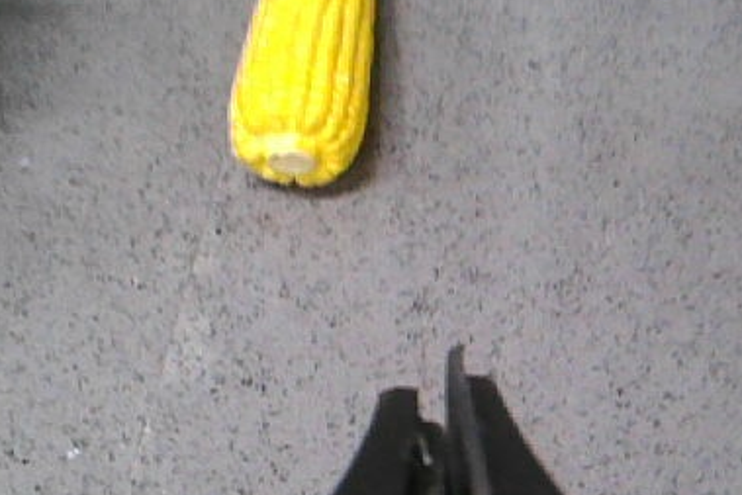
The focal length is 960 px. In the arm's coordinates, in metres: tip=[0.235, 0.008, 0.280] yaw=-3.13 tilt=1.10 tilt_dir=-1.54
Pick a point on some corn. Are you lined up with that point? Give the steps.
Corn: at (304, 71)
Where the gripper would land, going straight down: below the picture
Offset right in the picture ≈ -0.053 m
Offset up in the picture ≈ 0.215 m
Picture right, in the arm's axes = (cos(yaw), sin(yaw)) = (cos(-3.13), sin(-3.13)) = (-1.000, -0.012)
Picture up, in the arm's axes = (-sin(yaw), cos(yaw)) = (0.012, -1.000)
Move = offset right · picture right + offset up · picture up = -0.053 · (-1.000, -0.012) + 0.215 · (0.012, -1.000) = (0.056, -0.214) m
Target = tip + move = (0.235, 0.008) + (0.056, -0.214) = (0.291, -0.206) m
Length of the move = √(0.056² + (-0.214)²) = 0.221 m
Lined up (within 0.02 m)? 0.221 ≥ 0.02, so no
